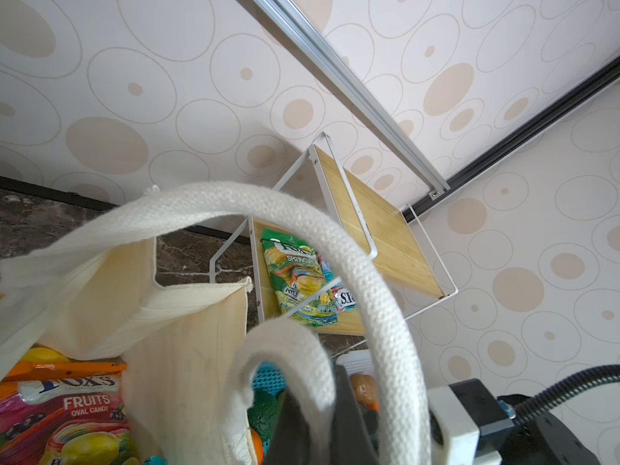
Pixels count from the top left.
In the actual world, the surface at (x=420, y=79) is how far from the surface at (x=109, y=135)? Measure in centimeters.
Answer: Roughly 54.5 cm in a straight line.
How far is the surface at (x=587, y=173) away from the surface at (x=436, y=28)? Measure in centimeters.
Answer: Just about 52.8 cm.
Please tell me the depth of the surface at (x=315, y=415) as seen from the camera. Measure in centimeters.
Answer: I'd say 6.7 cm.
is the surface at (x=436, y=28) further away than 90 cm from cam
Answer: No
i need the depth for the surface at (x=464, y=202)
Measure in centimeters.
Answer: 77.7 cm or so.
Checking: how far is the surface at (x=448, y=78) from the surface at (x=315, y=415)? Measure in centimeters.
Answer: The distance is about 61.1 cm.
